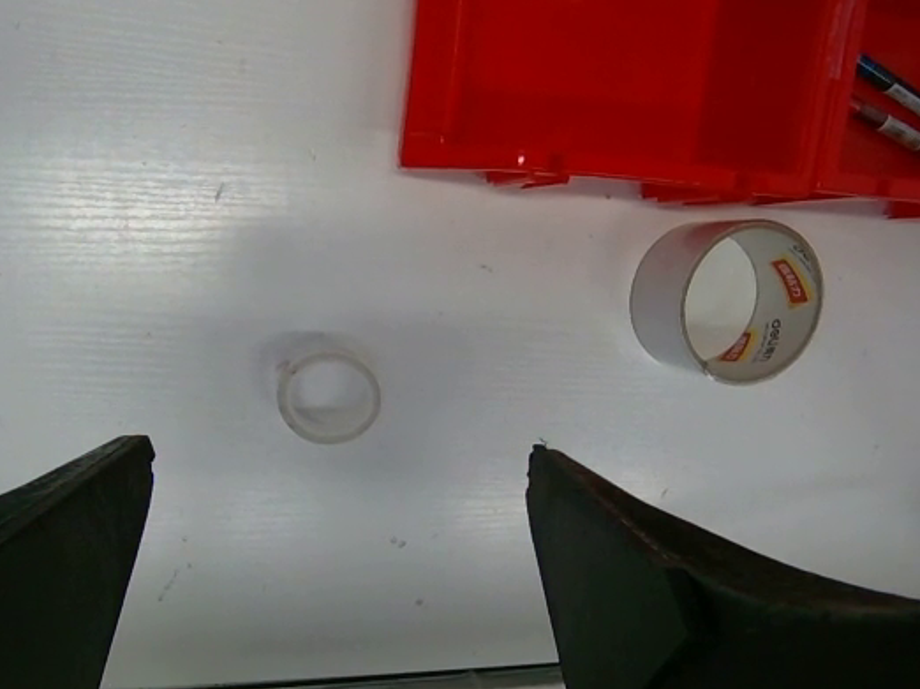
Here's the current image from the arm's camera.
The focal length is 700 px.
The TCP must translate sideways to align with the blue pen at (885, 87), by 29.2 cm right.
Along the tool axis, the blue pen at (885, 87) sits beyond the tool tip by 28.5 cm.
